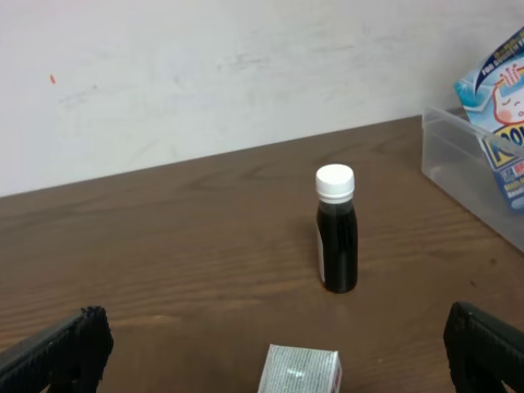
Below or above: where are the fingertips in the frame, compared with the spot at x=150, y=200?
Below

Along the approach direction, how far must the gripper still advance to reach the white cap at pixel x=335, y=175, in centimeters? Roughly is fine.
Approx. 19 centimeters

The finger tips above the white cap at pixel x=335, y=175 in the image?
No

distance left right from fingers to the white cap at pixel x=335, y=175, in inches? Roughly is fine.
Right 2 inches

